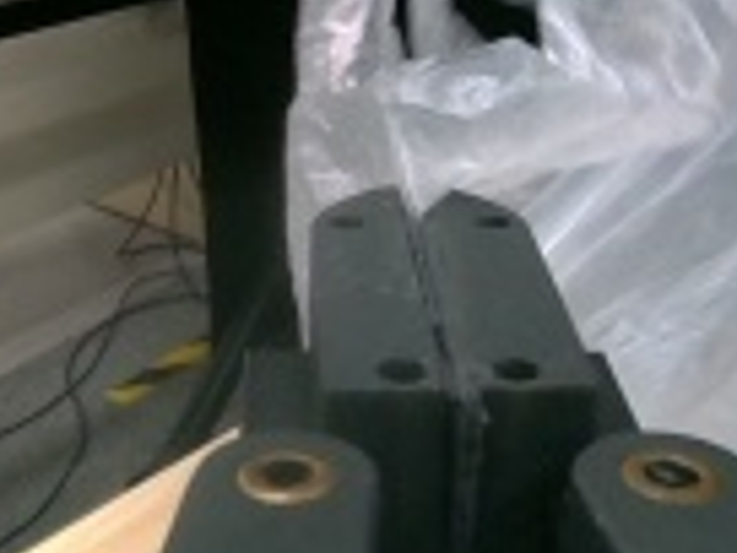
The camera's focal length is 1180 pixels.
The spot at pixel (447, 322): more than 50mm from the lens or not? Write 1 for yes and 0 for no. 1
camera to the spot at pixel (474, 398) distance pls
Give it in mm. 83mm.
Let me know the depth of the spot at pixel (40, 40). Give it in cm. 182.6cm.
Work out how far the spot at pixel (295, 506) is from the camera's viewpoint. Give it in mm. 70mm.
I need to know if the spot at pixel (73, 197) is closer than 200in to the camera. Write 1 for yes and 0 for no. 1
